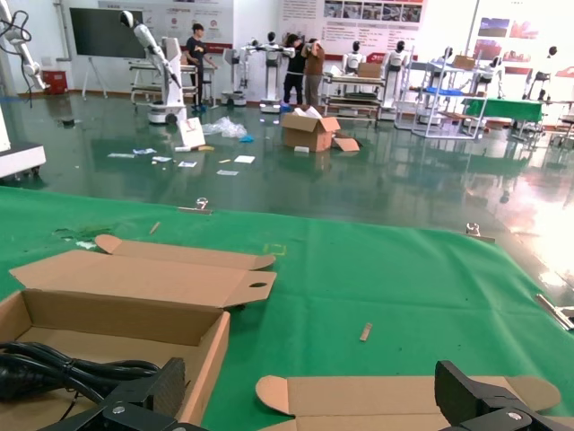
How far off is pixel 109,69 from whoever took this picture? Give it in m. 5.897
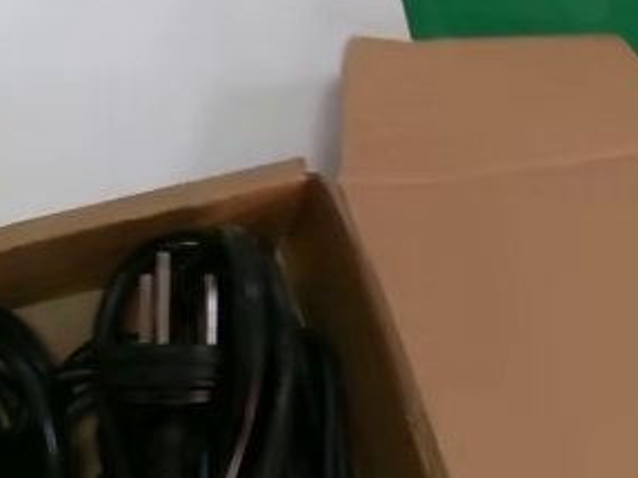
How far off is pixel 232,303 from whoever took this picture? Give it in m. 0.208
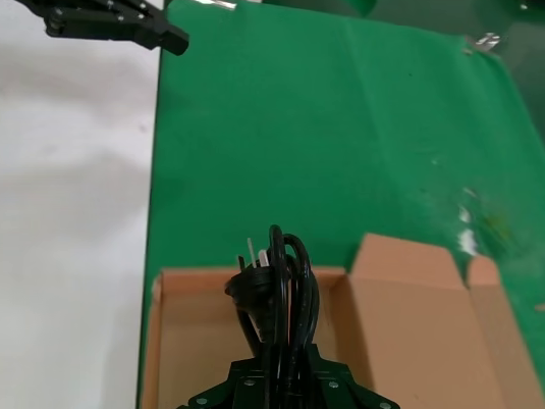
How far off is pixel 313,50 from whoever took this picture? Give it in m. 0.627
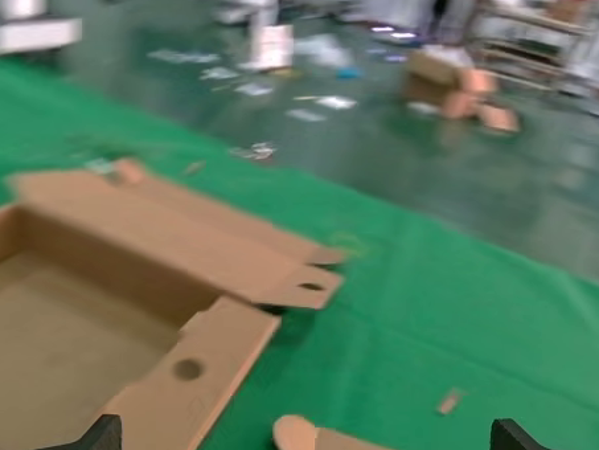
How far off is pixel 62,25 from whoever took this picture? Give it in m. 2.863
